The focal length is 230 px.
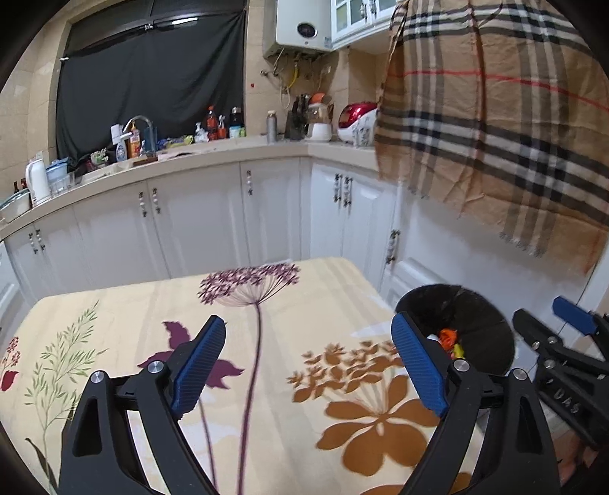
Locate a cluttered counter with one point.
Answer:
[171,152]

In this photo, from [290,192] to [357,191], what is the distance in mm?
423

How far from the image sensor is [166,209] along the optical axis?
906 millimetres

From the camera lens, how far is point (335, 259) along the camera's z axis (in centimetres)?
43.0

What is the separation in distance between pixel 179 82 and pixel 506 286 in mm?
1891

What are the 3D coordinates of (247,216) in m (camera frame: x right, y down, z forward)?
(-0.296, -0.191, 1.108)

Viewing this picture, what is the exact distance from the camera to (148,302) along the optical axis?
0.311m

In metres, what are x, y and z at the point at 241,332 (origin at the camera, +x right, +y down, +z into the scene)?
(-0.083, 0.098, 0.276)

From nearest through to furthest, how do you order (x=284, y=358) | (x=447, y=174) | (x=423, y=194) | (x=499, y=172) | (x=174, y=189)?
1. (x=284, y=358)
2. (x=499, y=172)
3. (x=447, y=174)
4. (x=423, y=194)
5. (x=174, y=189)

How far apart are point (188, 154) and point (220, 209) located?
1.020 ft

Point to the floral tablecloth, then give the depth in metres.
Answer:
(267, 343), 0.264 metres

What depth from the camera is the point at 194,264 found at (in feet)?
3.583

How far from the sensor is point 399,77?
44.7 centimetres

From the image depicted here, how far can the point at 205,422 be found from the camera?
167mm

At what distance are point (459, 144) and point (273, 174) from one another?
2.812 feet

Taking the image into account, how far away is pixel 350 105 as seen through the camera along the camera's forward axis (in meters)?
1.001

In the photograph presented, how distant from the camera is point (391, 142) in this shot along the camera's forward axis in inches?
21.11

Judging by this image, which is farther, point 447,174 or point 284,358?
point 447,174

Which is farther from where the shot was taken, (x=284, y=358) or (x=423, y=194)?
(x=423, y=194)
